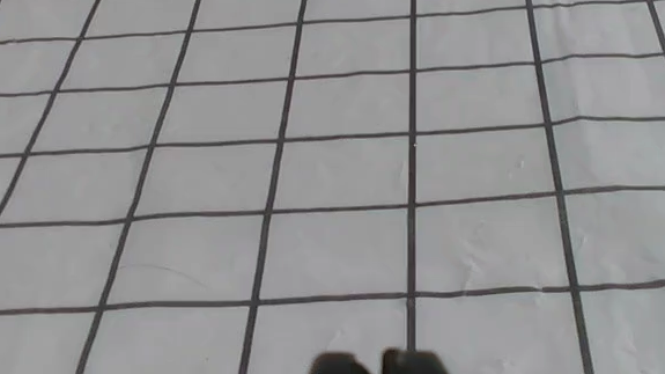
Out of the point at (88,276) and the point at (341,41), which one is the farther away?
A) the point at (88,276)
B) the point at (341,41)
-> B
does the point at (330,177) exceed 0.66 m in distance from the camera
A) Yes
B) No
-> B
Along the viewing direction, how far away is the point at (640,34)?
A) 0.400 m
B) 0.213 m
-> A
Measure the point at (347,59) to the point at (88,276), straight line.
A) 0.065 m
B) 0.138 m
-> B
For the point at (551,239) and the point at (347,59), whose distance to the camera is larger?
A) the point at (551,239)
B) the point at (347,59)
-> B
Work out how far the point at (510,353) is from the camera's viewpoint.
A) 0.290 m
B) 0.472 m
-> A
